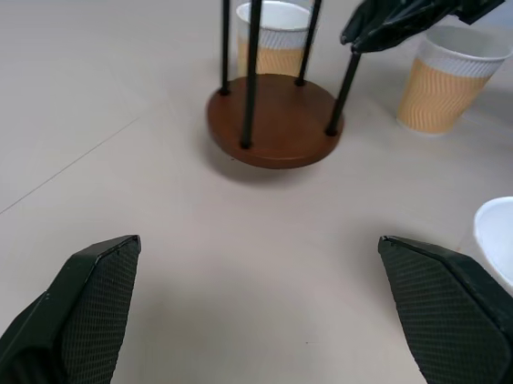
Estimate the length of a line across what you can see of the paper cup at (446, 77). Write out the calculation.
Actual size ≈ 6.2 cm
Opposite edges: (417, 54), (473, 99)
Size in pixels = √((473 − 417)² + (99 − 54)²) = 72 px
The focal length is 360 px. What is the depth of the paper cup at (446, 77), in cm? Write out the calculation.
Depth = focal length × actual size / size in pixels = 360 × 6.2 / 72 = 31.0 cm
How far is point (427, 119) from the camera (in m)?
0.34
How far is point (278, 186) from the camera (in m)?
0.29
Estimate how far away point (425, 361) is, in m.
0.08
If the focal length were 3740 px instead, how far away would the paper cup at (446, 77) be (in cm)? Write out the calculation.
Depth = focal length × actual size / size in pixels = 3740 × 6.2 / 72 = 322.1 cm
